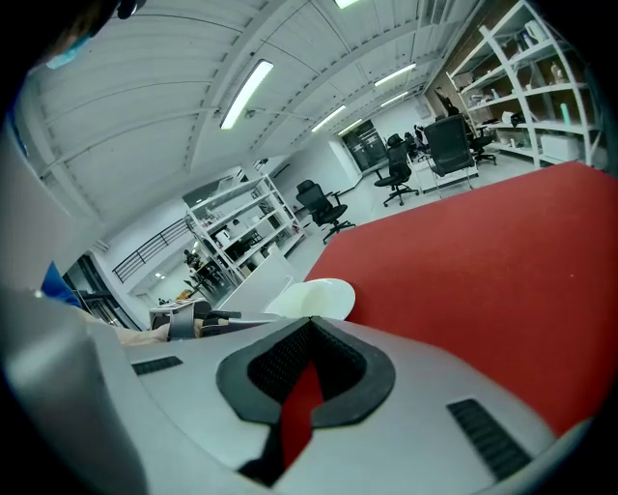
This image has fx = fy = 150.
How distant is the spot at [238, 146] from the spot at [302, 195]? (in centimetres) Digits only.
118
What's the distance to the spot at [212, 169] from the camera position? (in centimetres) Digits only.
144
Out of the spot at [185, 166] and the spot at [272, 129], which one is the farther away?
spot at [272, 129]
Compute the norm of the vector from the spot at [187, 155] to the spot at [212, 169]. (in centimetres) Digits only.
38
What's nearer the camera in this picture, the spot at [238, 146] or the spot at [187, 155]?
spot at [187, 155]
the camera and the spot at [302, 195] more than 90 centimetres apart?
yes
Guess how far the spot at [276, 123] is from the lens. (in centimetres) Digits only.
139
